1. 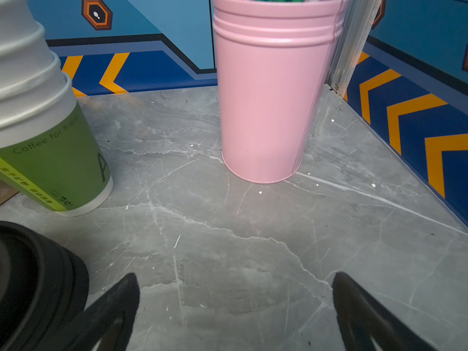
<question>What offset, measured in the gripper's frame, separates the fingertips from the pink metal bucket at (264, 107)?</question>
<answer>Right 27 mm, then up 57 mm, then forward 109 mm.</answer>
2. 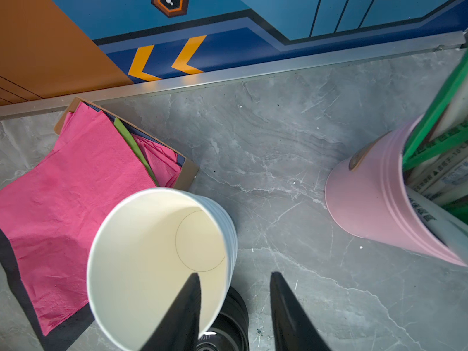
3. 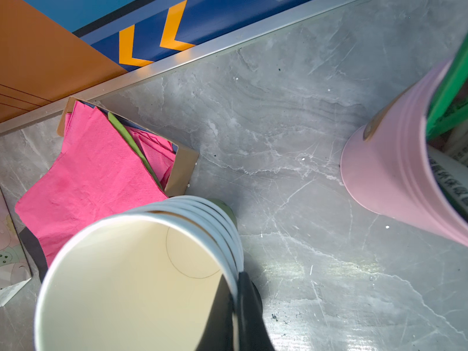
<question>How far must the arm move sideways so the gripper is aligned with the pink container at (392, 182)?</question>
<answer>Right 97 mm.</answer>
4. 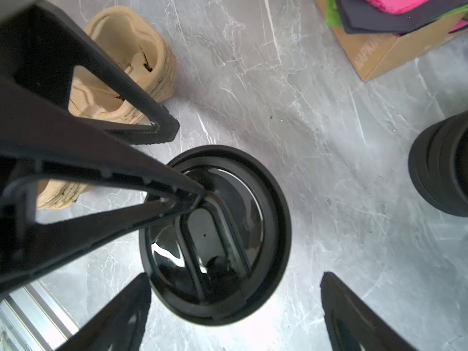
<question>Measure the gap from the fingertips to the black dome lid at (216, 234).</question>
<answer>Approx. 23 mm.</answer>
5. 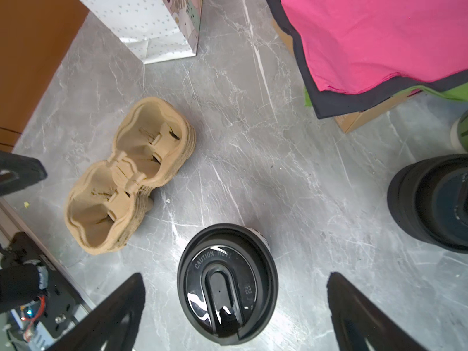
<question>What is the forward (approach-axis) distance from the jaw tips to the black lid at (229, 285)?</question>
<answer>Approx. 38 mm.</answer>
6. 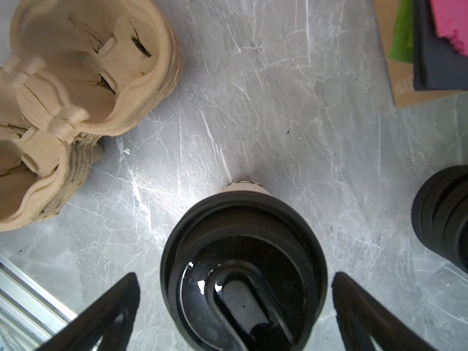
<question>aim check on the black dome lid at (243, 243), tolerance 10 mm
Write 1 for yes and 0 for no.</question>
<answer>0</answer>
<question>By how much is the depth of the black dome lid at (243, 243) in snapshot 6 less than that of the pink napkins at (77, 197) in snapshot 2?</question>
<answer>194 mm.</answer>
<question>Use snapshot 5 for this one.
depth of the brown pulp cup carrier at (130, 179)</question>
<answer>Approx. 266 mm.</answer>
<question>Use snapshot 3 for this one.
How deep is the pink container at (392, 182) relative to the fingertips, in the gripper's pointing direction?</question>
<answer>Approx. 41 mm.</answer>
